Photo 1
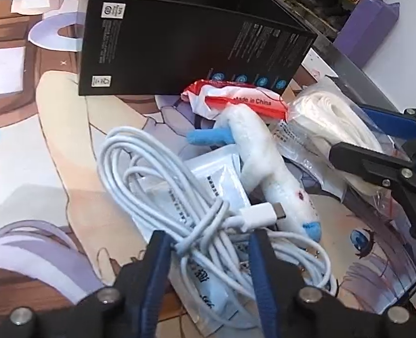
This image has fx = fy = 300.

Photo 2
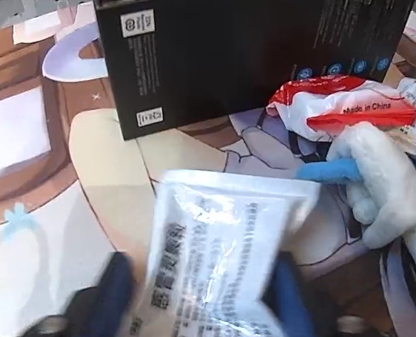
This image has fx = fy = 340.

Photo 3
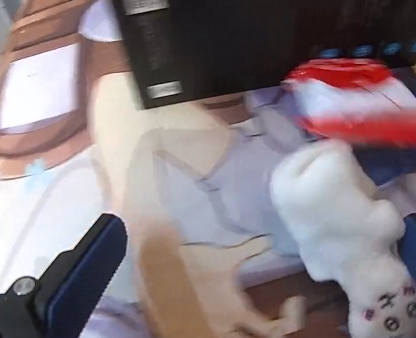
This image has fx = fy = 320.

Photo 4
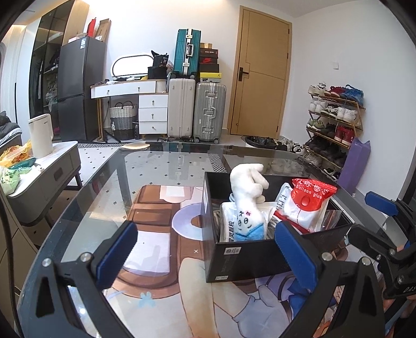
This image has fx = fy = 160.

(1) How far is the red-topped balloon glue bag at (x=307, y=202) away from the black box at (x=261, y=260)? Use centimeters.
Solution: 8.7
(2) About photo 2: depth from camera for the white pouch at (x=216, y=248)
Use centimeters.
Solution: 11.5
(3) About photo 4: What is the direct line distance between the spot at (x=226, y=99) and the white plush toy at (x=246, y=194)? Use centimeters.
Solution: 236.0
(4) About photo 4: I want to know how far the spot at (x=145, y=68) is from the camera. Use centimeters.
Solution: 177.8
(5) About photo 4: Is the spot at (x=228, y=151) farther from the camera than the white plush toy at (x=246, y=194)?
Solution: yes
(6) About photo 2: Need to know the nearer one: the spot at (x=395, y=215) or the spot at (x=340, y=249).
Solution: spot at (x=395, y=215)
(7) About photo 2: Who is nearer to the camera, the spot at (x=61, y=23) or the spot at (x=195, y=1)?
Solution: spot at (x=195, y=1)
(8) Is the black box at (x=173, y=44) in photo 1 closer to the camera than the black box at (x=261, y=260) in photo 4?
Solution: no
